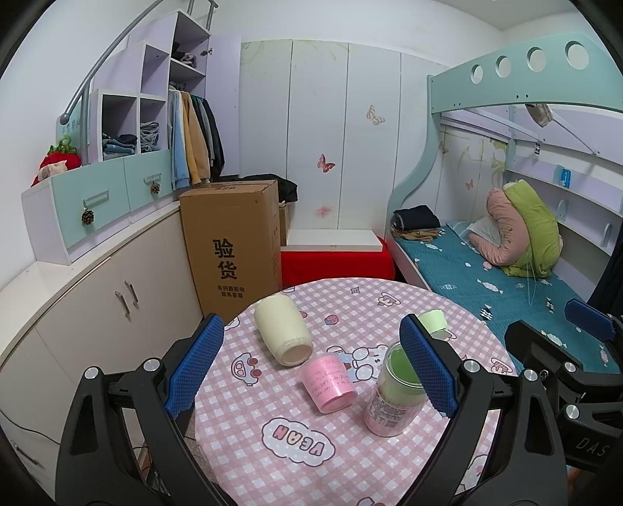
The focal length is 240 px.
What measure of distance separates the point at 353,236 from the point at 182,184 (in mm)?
1163

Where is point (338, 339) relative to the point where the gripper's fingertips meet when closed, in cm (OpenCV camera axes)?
(4.9, 12.6, 27.8)

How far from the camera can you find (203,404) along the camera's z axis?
26.7 centimetres

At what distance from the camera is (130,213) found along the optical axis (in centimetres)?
79.1

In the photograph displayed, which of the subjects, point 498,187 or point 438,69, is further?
point 498,187

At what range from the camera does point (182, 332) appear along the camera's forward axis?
1.044 meters

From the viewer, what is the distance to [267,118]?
1469 millimetres

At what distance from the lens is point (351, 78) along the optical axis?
1.346 meters

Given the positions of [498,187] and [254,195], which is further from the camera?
[498,187]

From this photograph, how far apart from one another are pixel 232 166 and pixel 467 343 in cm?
165.2

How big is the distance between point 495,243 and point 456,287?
1.900ft

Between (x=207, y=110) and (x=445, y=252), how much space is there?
178.3cm

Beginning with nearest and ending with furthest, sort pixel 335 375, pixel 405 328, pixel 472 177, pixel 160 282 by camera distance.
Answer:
pixel 405 328
pixel 335 375
pixel 160 282
pixel 472 177

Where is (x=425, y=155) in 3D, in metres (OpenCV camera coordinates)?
(0.844, -0.708, 1.536)

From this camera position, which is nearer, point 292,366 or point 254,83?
point 292,366

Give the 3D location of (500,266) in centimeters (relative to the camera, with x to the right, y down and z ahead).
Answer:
(121.1, 10.6, 117.6)

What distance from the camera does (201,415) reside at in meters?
0.248

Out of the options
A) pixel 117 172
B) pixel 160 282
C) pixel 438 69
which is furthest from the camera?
pixel 438 69

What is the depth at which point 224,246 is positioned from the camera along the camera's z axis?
1.090m

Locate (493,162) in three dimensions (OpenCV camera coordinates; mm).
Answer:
(1584, -764, 1527)

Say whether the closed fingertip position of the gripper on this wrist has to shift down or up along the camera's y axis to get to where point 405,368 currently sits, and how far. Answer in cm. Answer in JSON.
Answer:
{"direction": "down", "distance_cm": 8.5}

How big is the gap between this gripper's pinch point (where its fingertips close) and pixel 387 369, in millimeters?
130

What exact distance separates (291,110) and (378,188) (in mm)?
848

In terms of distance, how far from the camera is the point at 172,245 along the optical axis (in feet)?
3.233

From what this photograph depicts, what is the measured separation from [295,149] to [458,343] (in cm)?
154.1

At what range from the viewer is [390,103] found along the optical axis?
4.634ft

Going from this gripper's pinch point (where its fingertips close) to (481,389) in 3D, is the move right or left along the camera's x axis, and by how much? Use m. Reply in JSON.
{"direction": "right", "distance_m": 0.057}
